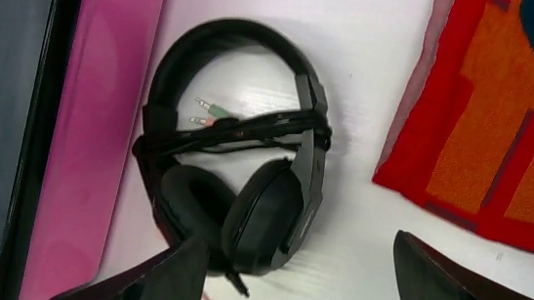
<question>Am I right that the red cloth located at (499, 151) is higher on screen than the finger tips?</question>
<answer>Yes.</answer>
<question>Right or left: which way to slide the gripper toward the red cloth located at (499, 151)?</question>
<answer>Right!</answer>
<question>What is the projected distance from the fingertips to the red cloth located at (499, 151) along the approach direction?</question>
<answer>That'd be 108 millimeters.</answer>
